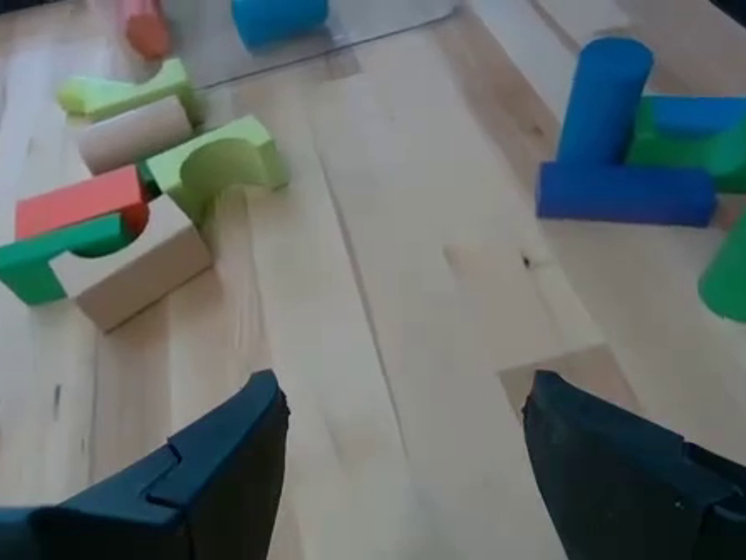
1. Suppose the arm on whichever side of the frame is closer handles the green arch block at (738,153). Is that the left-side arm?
no
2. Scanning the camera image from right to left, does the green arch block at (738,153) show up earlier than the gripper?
yes
